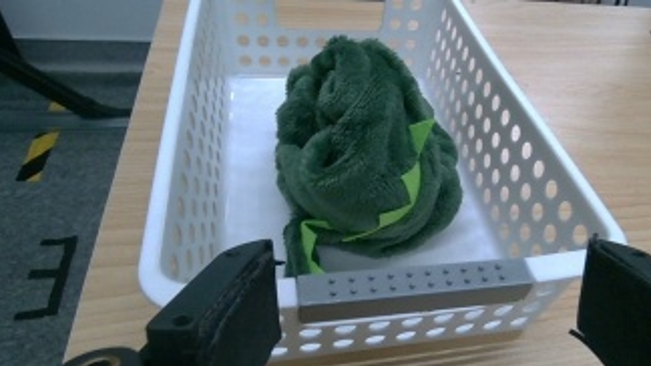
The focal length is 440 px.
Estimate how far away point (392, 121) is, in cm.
18.3
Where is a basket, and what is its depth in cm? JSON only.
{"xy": [465, 288], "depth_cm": 14.4}
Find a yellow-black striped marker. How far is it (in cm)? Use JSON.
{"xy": [41, 145], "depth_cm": 109.8}
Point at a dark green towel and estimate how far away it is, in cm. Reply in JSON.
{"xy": [366, 151], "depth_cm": 17.0}
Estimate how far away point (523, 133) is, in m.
0.22
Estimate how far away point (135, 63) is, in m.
1.33
